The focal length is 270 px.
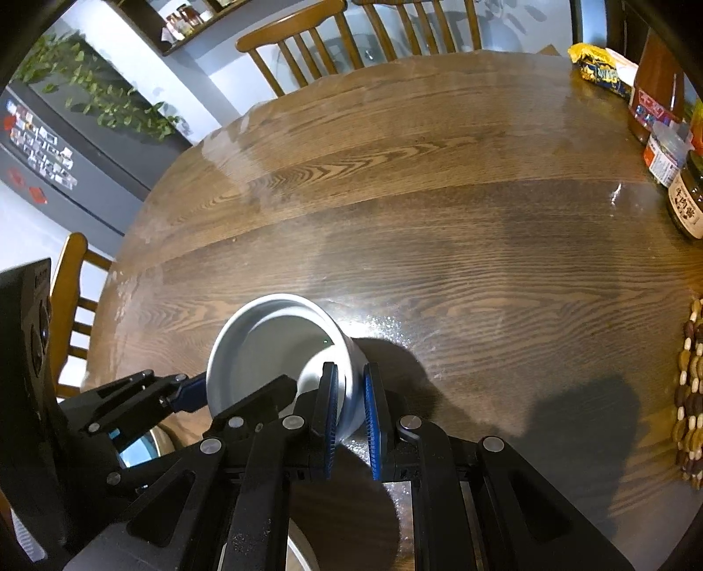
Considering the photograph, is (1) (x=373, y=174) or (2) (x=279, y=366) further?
(1) (x=373, y=174)

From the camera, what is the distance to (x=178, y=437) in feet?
0.659

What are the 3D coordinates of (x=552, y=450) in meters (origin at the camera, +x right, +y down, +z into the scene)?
(0.119, 0.087, 0.105)

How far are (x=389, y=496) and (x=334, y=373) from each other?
0.095 meters

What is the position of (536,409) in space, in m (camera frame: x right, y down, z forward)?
(0.108, 0.063, 0.119)

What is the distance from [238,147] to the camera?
0.350m

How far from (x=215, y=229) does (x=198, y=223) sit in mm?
50

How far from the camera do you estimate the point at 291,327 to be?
0.151m

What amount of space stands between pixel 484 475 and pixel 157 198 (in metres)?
0.636

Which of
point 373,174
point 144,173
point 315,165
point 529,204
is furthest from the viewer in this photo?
point 144,173

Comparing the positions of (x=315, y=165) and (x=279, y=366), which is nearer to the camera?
(x=279, y=366)

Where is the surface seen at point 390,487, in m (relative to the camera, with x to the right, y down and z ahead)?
(0.025, 0.112, 0.133)

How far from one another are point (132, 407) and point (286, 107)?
44.8 centimetres

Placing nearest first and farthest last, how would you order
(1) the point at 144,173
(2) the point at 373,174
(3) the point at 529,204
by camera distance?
1. (3) the point at 529,204
2. (2) the point at 373,174
3. (1) the point at 144,173

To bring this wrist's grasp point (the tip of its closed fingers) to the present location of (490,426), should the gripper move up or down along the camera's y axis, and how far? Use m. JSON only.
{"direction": "down", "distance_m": 0.035}

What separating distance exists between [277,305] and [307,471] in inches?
3.50

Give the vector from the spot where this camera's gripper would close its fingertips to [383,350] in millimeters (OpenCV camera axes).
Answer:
(20, -5, 37)

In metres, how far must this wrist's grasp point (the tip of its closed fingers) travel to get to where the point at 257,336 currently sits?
0.056

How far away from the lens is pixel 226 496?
56 mm

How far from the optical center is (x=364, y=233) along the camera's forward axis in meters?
0.203

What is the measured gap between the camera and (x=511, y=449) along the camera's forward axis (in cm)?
6.1

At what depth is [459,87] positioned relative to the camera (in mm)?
234

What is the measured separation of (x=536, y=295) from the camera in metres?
0.141

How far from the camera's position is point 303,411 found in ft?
0.288

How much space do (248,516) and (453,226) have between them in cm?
19.4

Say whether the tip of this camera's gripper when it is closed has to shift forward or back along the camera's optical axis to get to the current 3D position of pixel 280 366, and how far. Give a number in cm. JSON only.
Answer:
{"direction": "forward", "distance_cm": 3.3}
